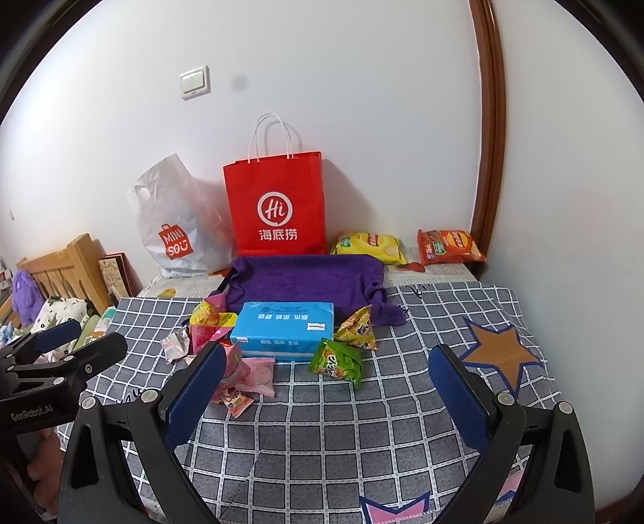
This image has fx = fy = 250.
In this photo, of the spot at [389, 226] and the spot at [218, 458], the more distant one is the spot at [389, 226].
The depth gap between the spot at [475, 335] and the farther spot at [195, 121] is 12.2 cm.
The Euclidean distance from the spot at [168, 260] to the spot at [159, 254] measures 3.5 cm.
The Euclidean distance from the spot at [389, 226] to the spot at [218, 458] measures 67.1 cm.
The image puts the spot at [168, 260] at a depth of 57.5 cm.
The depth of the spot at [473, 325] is 40.9 cm.
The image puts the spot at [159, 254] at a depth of 56.5 cm.
